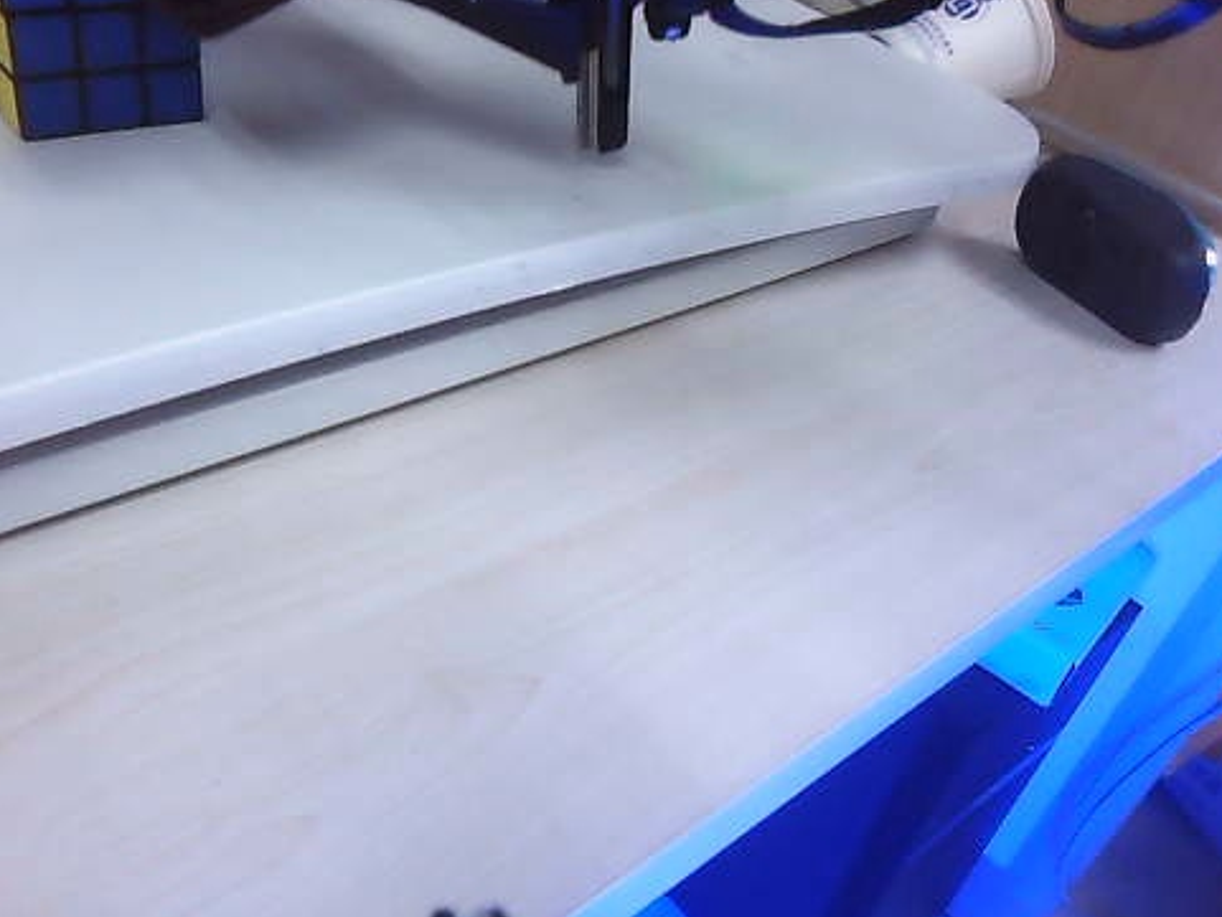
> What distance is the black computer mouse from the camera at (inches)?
Roughly 19.1 inches.
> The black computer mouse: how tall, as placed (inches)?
It's 2.2 inches tall.
